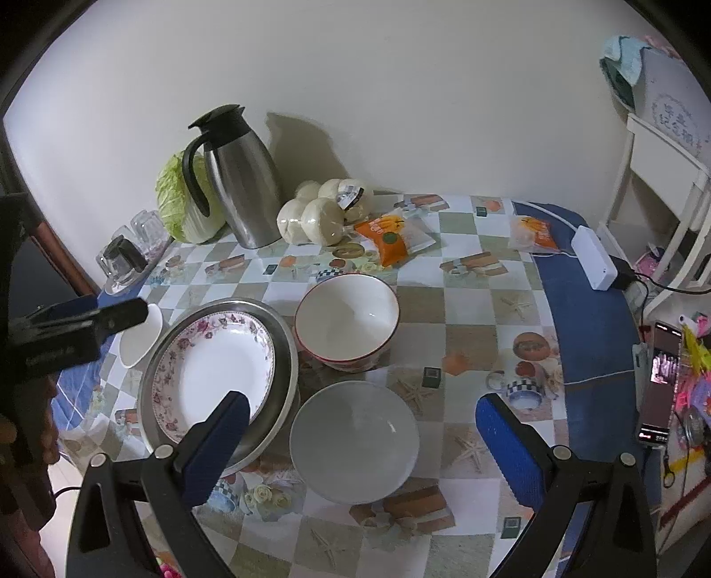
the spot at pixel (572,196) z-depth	41.0 cm
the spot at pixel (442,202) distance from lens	47.5 cm
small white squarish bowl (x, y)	(140,340)
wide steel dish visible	Yes
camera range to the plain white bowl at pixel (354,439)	26.5 cm
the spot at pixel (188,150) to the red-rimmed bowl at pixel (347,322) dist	36.5 cm
